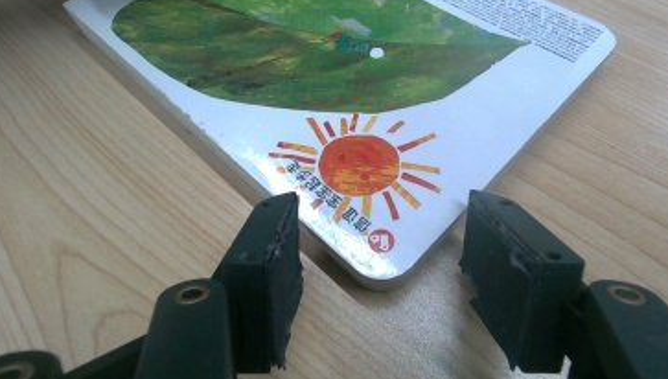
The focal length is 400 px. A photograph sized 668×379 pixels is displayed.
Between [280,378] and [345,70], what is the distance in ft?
0.32

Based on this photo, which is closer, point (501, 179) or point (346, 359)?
point (346, 359)

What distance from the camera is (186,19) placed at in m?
0.16

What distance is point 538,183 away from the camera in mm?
120

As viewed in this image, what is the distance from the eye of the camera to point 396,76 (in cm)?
13.5

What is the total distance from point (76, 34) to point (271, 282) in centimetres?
18.3

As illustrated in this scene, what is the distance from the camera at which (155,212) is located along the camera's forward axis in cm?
12.8

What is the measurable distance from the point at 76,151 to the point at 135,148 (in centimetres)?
2.2

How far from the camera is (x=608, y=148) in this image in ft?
0.41

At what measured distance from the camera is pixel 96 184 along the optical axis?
13.7 cm

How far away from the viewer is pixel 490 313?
7.9cm

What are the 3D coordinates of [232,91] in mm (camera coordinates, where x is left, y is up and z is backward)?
(34, 33, -137)

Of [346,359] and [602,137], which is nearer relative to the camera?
[346,359]

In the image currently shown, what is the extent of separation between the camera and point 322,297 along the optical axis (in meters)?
0.11

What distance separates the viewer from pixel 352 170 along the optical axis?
0.379ft

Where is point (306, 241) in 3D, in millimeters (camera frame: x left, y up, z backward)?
(8, -15, -116)

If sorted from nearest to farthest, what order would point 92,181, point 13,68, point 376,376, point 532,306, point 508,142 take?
point 532,306 < point 376,376 < point 508,142 < point 92,181 < point 13,68

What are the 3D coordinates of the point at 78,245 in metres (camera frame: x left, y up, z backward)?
(0.078, -0.017, -0.125)

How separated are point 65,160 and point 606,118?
18.8cm

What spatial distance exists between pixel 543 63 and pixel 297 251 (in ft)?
0.35

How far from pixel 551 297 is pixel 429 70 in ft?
0.30

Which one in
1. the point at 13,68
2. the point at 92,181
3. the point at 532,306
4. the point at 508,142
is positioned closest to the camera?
the point at 532,306
